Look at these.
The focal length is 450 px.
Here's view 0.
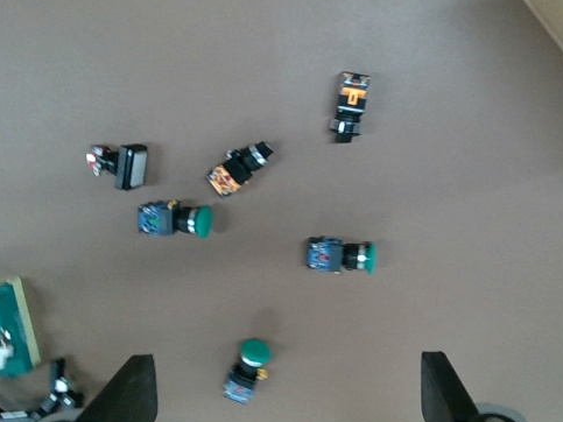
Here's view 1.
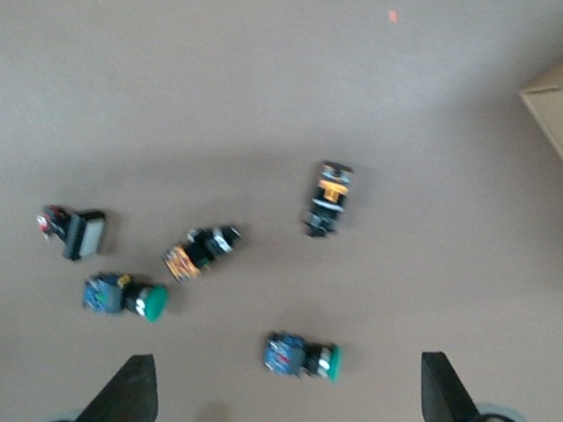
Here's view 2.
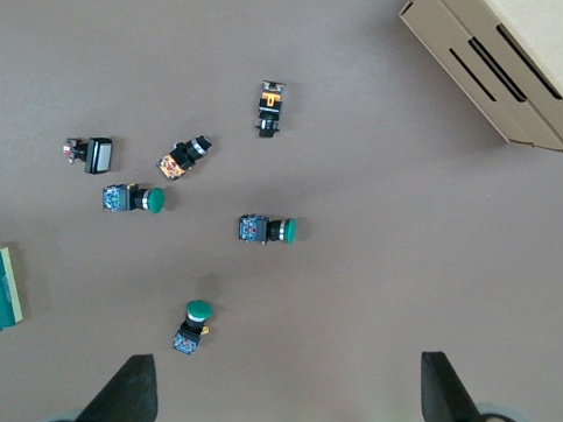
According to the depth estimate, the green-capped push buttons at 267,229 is 655 mm from the camera.
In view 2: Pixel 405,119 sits 627 mm from the camera.
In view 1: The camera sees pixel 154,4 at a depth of 448 mm.
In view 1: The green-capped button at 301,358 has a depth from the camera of 474 mm.
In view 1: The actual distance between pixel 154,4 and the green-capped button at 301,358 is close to 387 mm.
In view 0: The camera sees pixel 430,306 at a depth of 559 mm.
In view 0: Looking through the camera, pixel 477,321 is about 559 mm away.
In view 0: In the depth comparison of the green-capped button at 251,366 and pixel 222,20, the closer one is pixel 222,20.
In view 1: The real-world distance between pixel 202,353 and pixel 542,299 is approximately 376 mm.
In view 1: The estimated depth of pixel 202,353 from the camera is 516 mm.
